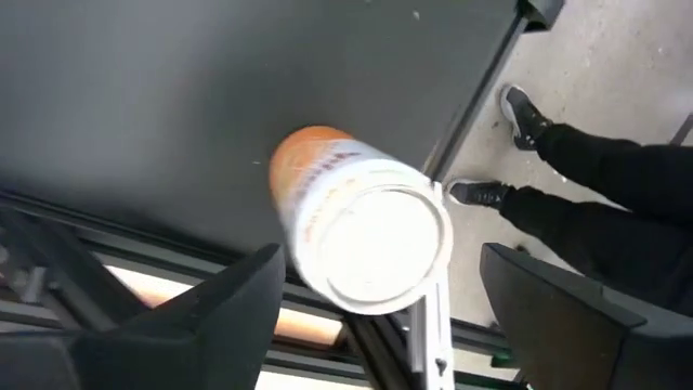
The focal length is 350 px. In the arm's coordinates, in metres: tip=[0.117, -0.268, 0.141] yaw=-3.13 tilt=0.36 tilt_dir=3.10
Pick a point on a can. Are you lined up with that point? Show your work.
Can: at (364, 217)
Going straight down, the gripper lands at: (355, 230)
Gap right in the picture ≈ 0.003 m
Gap up in the picture ≈ 0.005 m
Picture right, in the arm's axes = (cos(yaw), sin(yaw)) = (cos(-3.13), sin(-3.13)) = (-1.000, -0.012)
Picture up, in the arm's axes = (-sin(yaw), cos(yaw)) = (0.012, -1.000)
Move = gap right × picture right + gap up × picture up = 0.003 × (-1.000, -0.012) + 0.005 × (0.012, -1.000) = (-0.003, -0.005) m
New position = tip + move = (0.117, -0.268) + (-0.003, -0.005) = (0.114, -0.273) m
Length of the move = √((-0.003)² + (-0.005)²) = 0.006 m
Lined up (within 0.02 m)? 0.006 < 0.02, so yes
